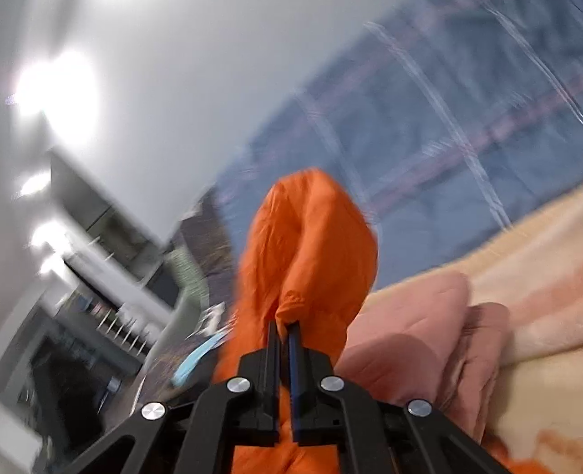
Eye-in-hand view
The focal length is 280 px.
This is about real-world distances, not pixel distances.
how far apart pixel <376, 439> and pixel <183, 140>
Reply in plain English.
51.6 inches or so.
pixel <376, 439> vs pixel <212, 299>, which is further away
Reply in plain English.
Looks like pixel <212, 299>.
How far away from the viewer does pixel <176, 139> sit? Reply in plain English.
45.8 inches from the camera.
